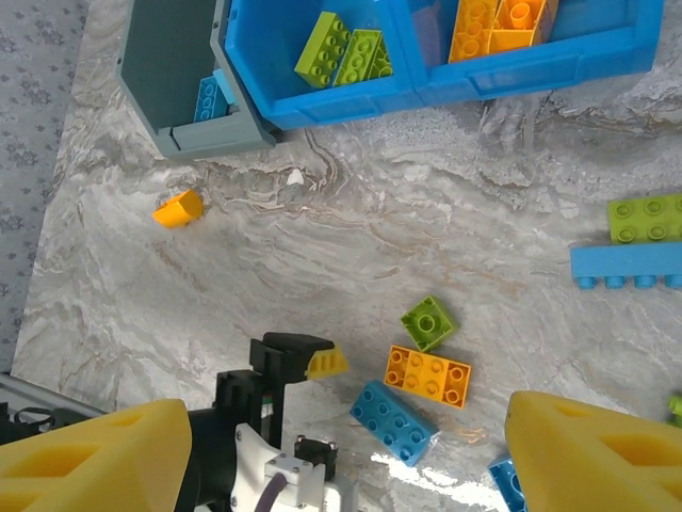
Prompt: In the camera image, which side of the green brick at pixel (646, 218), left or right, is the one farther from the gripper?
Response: Right

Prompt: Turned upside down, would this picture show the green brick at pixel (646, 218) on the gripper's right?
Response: No

